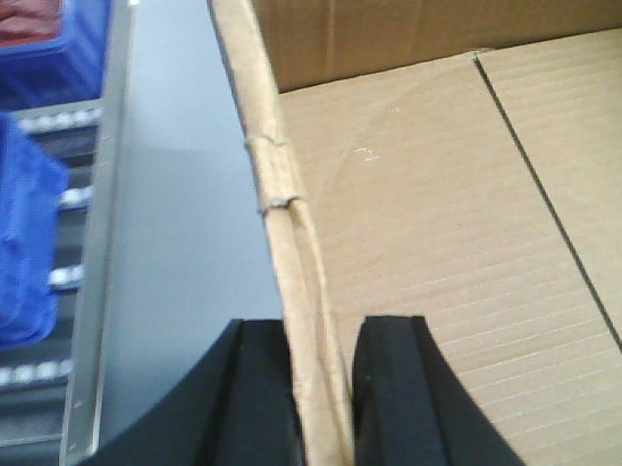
**Question:** I want to know how far the spot at (321,187) is from the camera. Report lengths in meters. No need to be exact.
**Answer:** 0.32 m.

**Question:** From this vantage point, how far off is the spot at (487,183) in meters? No need to be exact.
**Answer:** 0.32 m.

**Question:** Tell me the distance from the camera to the spot at (590,77). Report lengths in meters. No need to be exact.
**Answer:** 0.35 m.

**Question:** If I'm looking through this camera, how far away is the spot at (218,390) in meters? No need to be exact.
**Answer:** 0.09 m.

**Question:** Estimate the distance from the camera to the spot at (192,414). Report lengths in meters. No need to be exact.
**Answer:** 0.08 m.

**Question:** How far from the camera would you say the spot at (297,253) is in meters? No need to be exact.
**Answer:** 0.10 m.

**Question:** Need depth of the spot at (192,435) from the camera. Report lengths in meters. No need to be exact.
**Answer:** 0.08 m.

**Question:** Estimate the true distance between the spot at (321,187) and the spot at (590,77). Report lengths in meters. No need to be exact.
**Answer:** 0.19 m.

